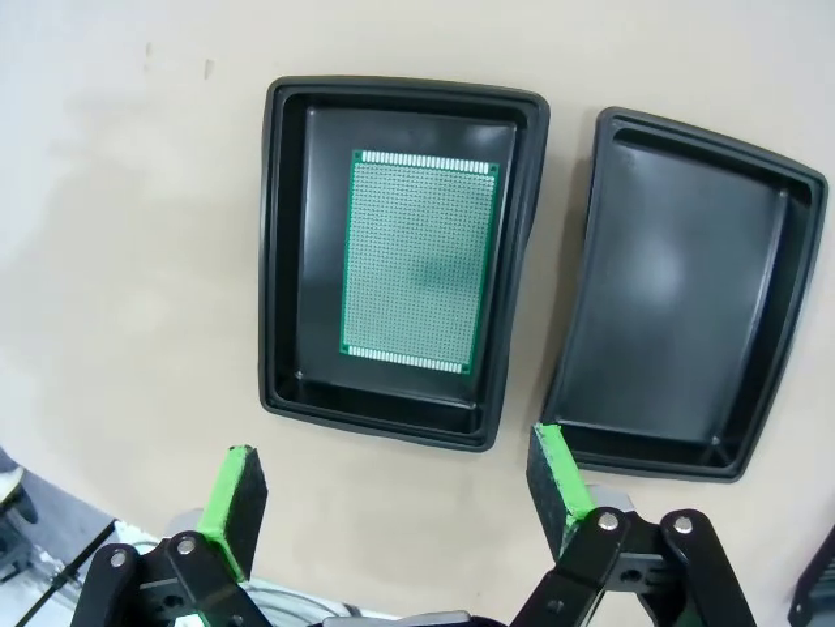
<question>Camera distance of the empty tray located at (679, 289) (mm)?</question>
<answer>236 mm</answer>
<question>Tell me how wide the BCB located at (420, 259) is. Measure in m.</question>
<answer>0.08 m</answer>
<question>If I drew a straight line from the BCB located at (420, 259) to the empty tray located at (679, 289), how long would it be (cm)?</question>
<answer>15 cm</answer>
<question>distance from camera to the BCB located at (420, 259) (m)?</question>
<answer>0.26 m</answer>
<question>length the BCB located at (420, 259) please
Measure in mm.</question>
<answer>118 mm</answer>
